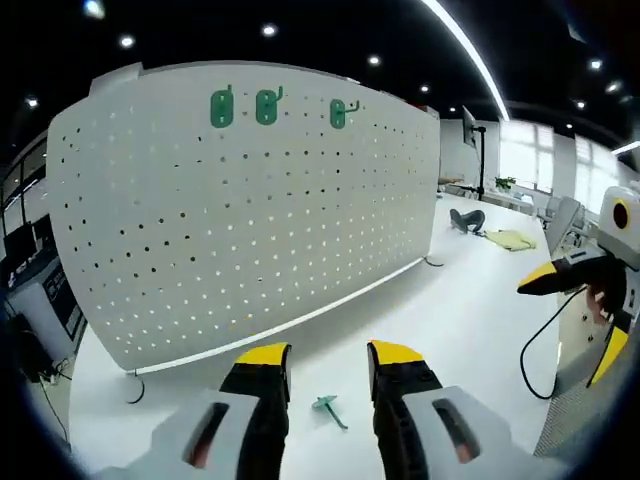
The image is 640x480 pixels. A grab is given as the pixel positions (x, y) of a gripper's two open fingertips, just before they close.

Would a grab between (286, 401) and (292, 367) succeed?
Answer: No

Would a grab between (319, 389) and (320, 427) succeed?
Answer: Yes

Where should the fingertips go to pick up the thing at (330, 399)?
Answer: [[300, 418], [348, 395]]

